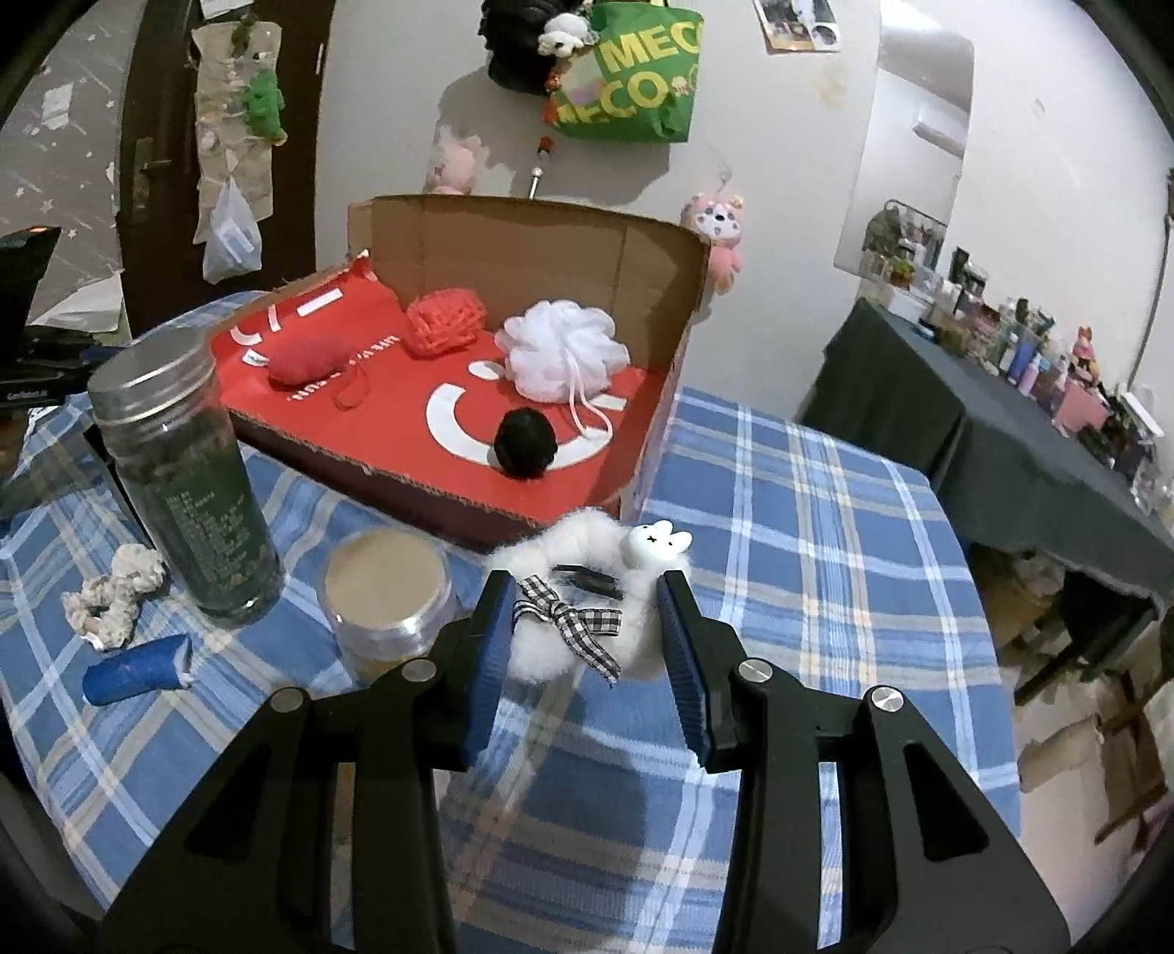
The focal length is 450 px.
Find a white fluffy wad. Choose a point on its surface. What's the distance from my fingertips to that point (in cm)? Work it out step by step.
Where the fingertips would meet: at (587, 593), depth: about 12.9 cm
White fluffy wad: at (560, 349), depth: about 32.9 cm
Forward = object depth - fingertip depth = 32.9 - 12.9 = 20.0 cm
Right of the fingertips: about -1.8 cm
Down from the fingertips: about -12.4 cm
Straight-line distance = sqrt(forward^2 + right^2 + down^2) = sqrt(20.0^2 + (-1.8)^2 + (-12.4)^2) = 23.6 cm
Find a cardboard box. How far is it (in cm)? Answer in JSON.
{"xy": [409, 452], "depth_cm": 27.3}
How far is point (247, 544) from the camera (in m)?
0.15
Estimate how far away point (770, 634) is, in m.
0.20
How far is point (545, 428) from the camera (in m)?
0.27
